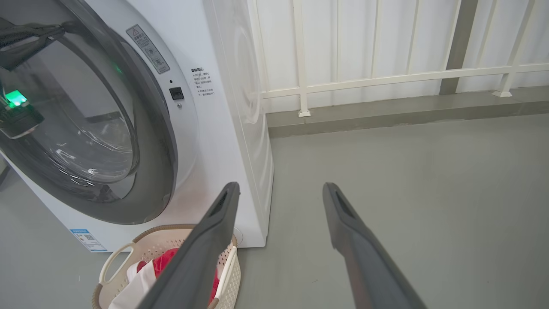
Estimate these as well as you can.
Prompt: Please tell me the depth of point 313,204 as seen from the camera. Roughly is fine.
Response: around 77 centimeters

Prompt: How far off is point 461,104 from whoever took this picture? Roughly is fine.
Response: around 116 centimeters

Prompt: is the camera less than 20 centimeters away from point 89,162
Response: no

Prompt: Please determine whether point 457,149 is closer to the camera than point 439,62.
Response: yes

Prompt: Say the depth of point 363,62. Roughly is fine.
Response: around 126 centimeters

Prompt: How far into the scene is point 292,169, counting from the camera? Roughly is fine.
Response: around 98 centimeters

